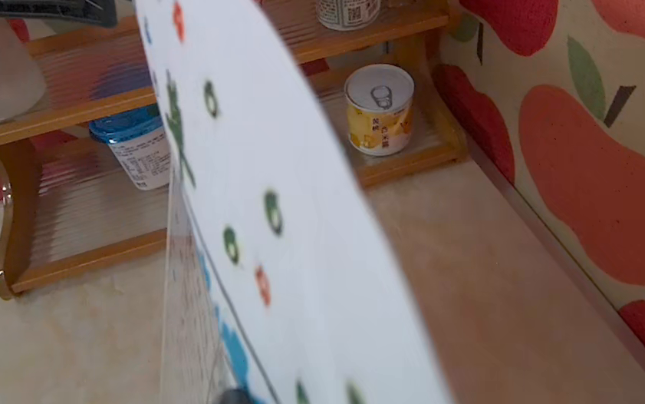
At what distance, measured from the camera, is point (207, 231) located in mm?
111

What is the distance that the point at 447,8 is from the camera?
1.588 feet

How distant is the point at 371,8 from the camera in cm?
48.2

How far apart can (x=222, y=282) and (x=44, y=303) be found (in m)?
0.492

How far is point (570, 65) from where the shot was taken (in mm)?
436

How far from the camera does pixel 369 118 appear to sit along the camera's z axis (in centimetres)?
53.7

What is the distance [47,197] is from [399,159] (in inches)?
16.08

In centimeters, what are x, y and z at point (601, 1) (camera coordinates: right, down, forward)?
(21.2, -14.3, 38.1)

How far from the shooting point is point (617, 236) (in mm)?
455

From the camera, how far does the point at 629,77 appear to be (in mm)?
385

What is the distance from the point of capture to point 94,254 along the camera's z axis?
1.740 feet

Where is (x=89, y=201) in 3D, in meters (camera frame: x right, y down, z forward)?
(-0.266, -0.004, 0.585)

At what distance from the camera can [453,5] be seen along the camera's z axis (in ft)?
1.575

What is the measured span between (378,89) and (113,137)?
0.910 ft

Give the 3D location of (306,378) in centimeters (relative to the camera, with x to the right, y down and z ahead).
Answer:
(-0.2, 2.3, 7.8)
